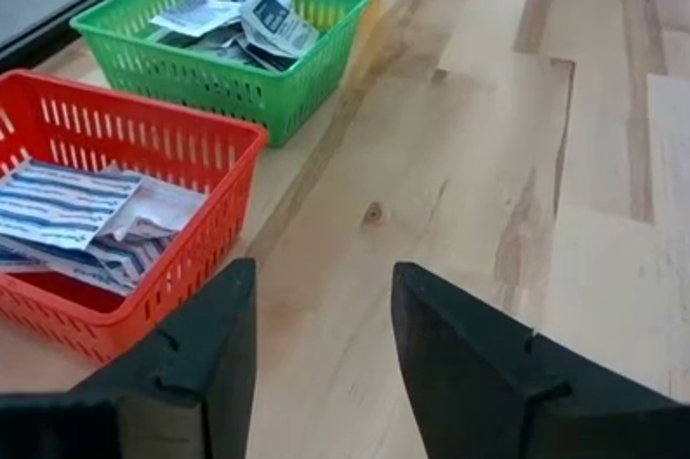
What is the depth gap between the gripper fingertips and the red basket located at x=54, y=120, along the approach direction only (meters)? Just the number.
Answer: 0.193
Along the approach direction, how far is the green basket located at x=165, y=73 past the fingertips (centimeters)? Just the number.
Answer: 23.2
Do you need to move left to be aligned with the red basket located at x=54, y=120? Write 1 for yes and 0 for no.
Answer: 1
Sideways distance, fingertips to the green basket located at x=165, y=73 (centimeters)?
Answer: left by 7.6
